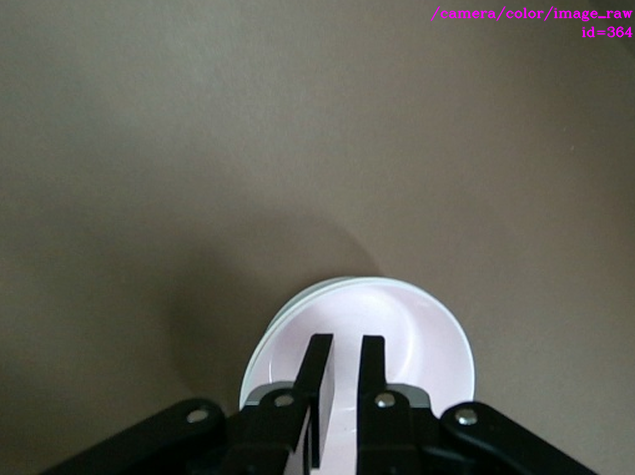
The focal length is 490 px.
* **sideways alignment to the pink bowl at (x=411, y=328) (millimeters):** right: 28
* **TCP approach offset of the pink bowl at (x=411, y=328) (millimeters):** 103
